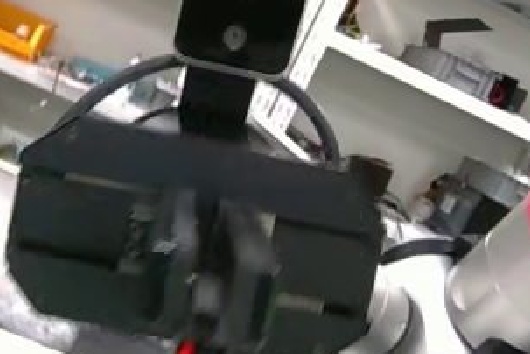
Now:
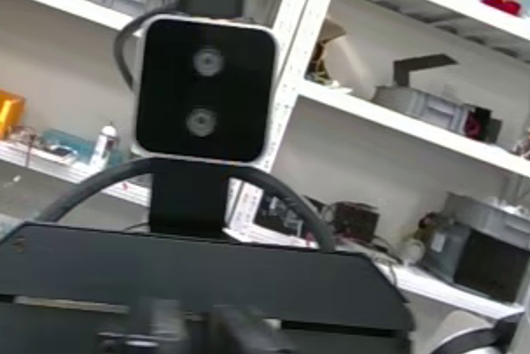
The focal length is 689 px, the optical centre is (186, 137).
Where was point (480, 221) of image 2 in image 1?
[492, 188]
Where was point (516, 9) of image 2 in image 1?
out of view
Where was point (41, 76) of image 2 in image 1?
[73, 3]
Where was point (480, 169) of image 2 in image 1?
[499, 137]
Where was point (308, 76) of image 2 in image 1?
[339, 28]
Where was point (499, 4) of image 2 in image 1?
out of view
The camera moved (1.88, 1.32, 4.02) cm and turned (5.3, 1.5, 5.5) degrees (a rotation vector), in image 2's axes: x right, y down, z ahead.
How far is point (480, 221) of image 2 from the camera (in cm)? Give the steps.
In image 1: (492, 188)
Lens distortion: small
Without the rotation = (492, 188) rotated by (-5.3, -1.5, -5.5) degrees = (480, 223)
Shift in y = 223 - 221 = 2 px, too small to triangulate
Depth ≈ 272.8 cm
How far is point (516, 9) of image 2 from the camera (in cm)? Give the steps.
In image 1: out of view, so can't triangulate
Depth ≈ 277.3 cm
